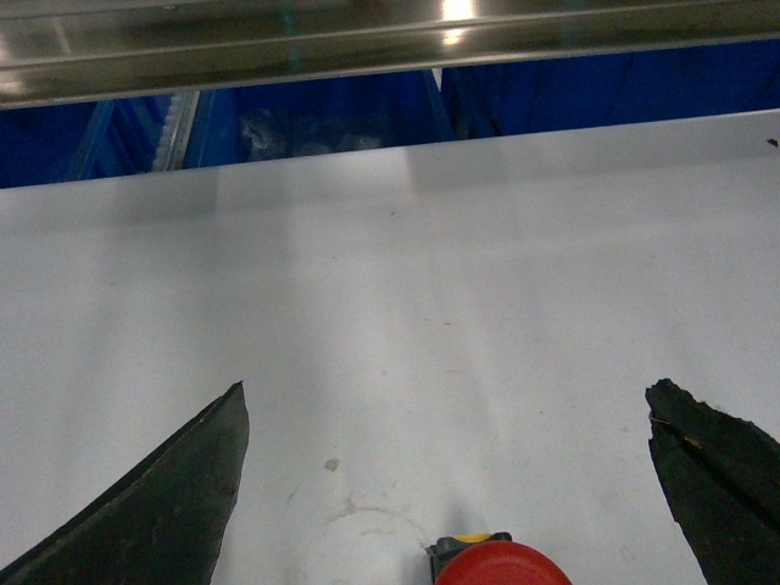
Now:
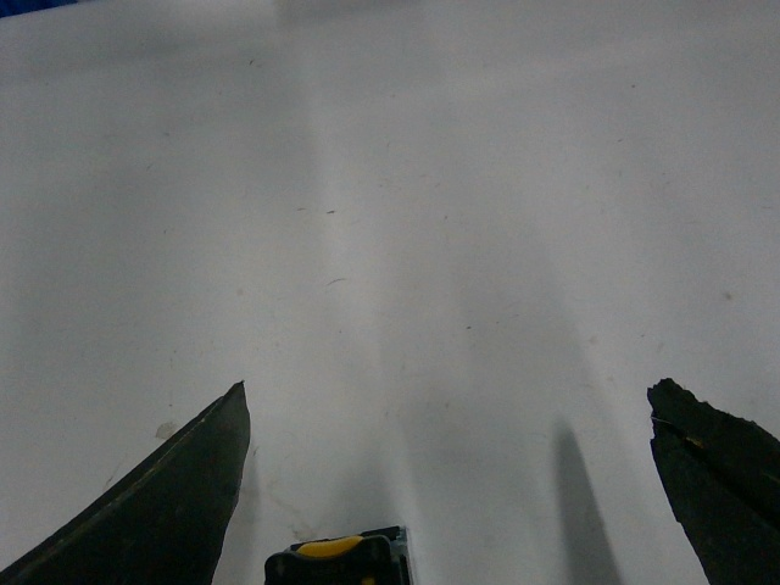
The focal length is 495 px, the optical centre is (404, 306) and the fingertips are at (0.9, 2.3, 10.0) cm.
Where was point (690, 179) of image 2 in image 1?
[692, 323]
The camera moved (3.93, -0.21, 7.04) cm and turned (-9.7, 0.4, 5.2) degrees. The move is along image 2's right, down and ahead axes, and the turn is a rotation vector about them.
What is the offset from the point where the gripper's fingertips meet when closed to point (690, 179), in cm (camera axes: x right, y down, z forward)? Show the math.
Match in image 1: (692, 323)
Lens distortion: small
Corrected for the turn = (692, 323) rotated by (9.7, -0.4, -5.2) degrees = (688, 213)
Parallax in y = 213 - 179 = 34 px
Pixels from centre = 213 - 306 = -93 px
Depth = (focal length · move down - pixels from centre · move ahead) / parallax = (495 · (-0.21) - (-93) · 7.04) / 34 = (-103.95 - (-654.72)) / 34 = 550.77 / 34 = 16.2 cm
Right of the camera = (x - centre x) · depth / focal length = (690 - 404) · 16.2 / 495 = 9.4 cm
Down from the camera = (y - centre y) · depth / focal length = (179 - 306) · 16.2 / 495 = -4.2 cm
From the fingertips = (right, down, depth) - fingertips = (9.4, -4.2, 16.2) - (0.9, 2.3, 10.0) = (8.5, -6.5, 6.2) cm
Between the fingers? no
